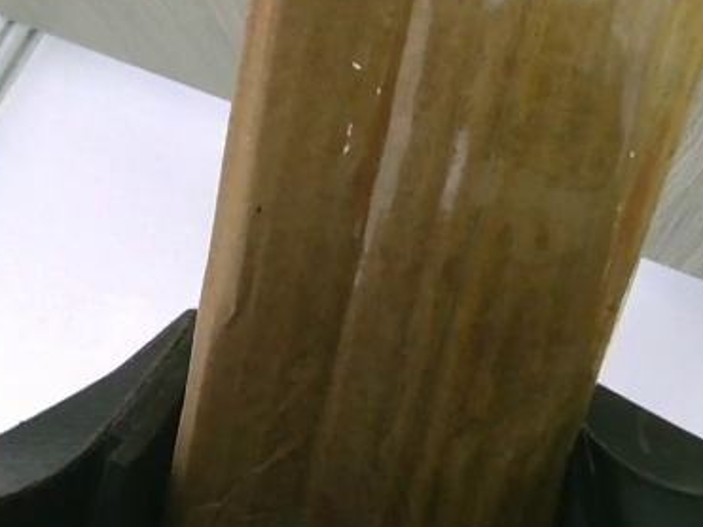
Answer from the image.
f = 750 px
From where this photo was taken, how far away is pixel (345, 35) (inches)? 3.0 in.
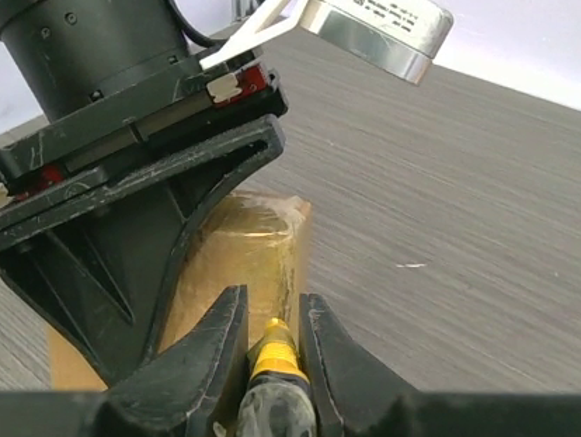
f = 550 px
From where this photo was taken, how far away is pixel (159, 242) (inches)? 7.0 in.
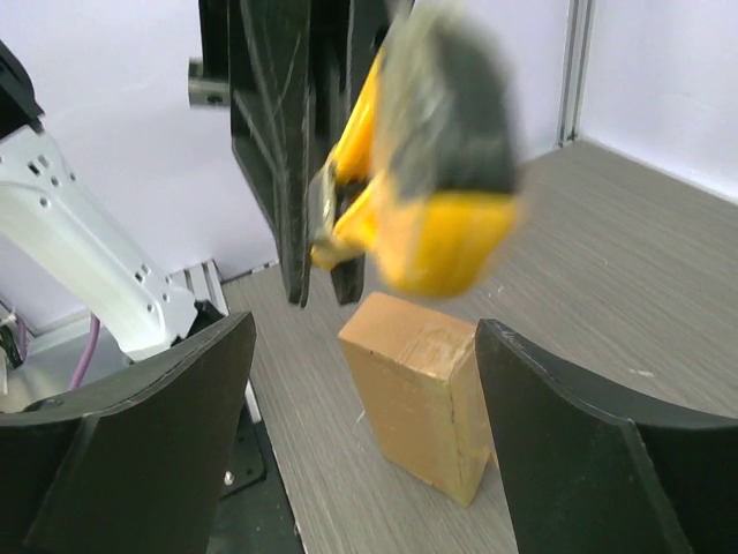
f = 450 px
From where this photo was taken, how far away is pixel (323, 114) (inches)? 5.8 in.
